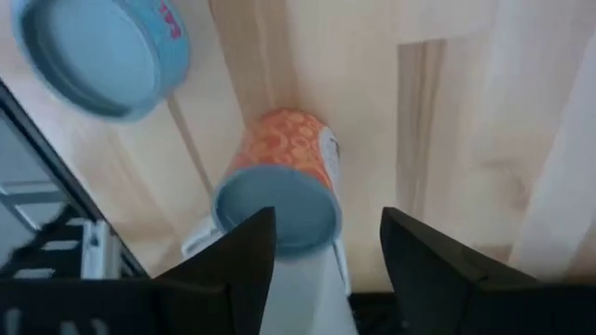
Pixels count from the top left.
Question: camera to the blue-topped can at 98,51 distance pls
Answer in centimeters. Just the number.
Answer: 14.3

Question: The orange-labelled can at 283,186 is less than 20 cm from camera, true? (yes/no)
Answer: yes

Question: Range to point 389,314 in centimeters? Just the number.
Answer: 29.1

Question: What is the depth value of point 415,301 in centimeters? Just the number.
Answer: 7.9

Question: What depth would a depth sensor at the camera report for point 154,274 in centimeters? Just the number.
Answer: 29.5

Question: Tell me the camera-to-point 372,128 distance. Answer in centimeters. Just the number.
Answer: 18.1

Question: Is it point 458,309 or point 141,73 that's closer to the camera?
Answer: point 458,309

